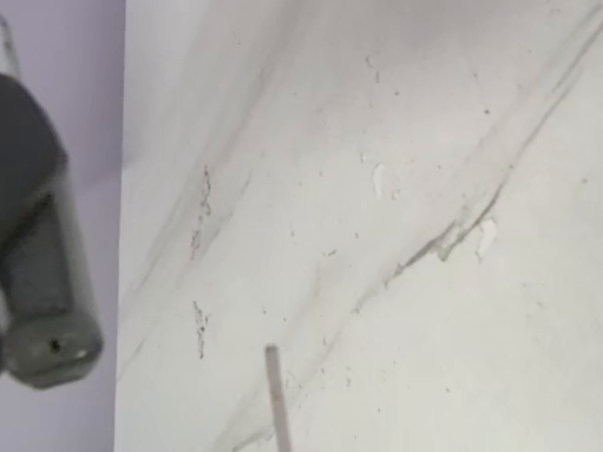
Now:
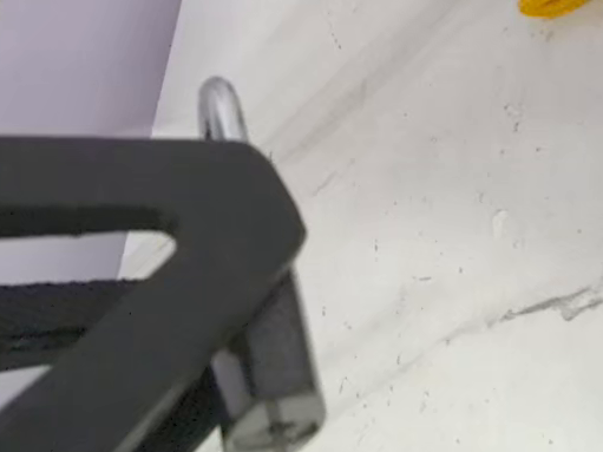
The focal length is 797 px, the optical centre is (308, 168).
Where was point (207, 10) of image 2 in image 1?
[142, 41]
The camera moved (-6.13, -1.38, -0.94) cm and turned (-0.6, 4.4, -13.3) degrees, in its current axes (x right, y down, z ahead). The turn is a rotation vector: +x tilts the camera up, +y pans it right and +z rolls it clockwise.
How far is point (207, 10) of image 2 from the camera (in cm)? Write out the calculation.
Match in image 1: (142, 41)
Lens distortion: small, but non-square pixels can throw off triangulation
Estimated depth ≈ 52.5 cm
